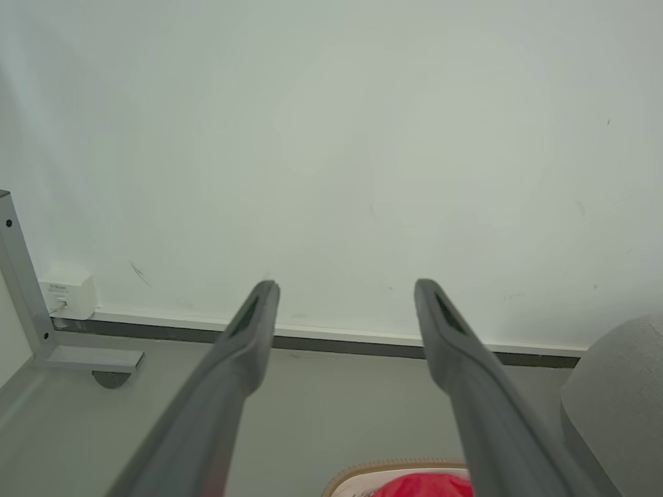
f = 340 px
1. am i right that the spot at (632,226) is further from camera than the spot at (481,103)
Yes.
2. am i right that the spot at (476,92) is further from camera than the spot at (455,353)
Yes.
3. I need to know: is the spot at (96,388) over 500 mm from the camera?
Yes.
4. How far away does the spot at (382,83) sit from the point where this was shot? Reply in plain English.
Roughly 576 mm from the viewpoint.
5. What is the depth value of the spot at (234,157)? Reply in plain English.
It's roughly 625 mm from the lens.
